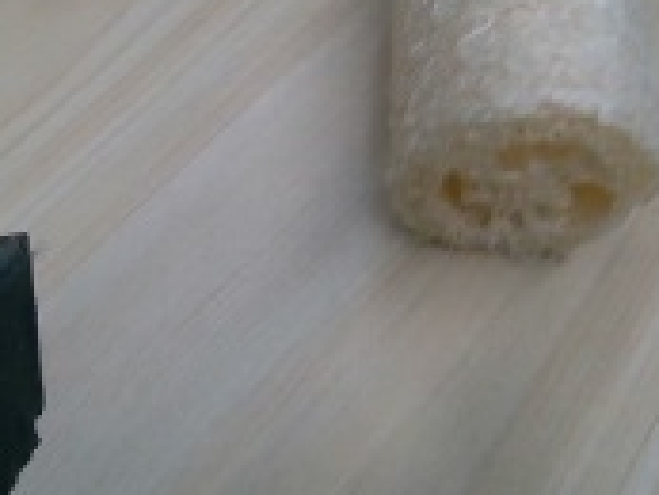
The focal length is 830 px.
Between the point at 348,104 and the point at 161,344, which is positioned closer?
the point at 161,344

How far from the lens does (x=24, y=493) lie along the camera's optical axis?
13.6cm

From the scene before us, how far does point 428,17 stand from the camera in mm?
152

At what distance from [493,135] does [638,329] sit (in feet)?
0.183

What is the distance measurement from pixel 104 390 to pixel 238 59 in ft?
0.281

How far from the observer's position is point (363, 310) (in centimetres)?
16.0

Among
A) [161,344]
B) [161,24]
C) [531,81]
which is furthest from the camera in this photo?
[161,24]

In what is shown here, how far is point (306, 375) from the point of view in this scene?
0.152 meters

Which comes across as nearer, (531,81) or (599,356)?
(531,81)

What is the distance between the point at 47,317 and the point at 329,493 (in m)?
0.061

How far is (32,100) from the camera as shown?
181 mm

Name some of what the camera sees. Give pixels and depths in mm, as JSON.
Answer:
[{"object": "loofah roll", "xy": [516, 32], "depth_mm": 138}]

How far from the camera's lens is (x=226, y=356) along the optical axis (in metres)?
0.153

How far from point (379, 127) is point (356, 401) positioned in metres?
0.065

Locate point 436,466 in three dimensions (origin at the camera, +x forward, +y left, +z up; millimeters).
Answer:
(145, -18, -38)

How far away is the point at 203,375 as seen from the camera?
0.492ft

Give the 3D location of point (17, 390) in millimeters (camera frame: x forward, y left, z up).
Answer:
(85, 33, -15)

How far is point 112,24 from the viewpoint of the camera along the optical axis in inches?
7.71
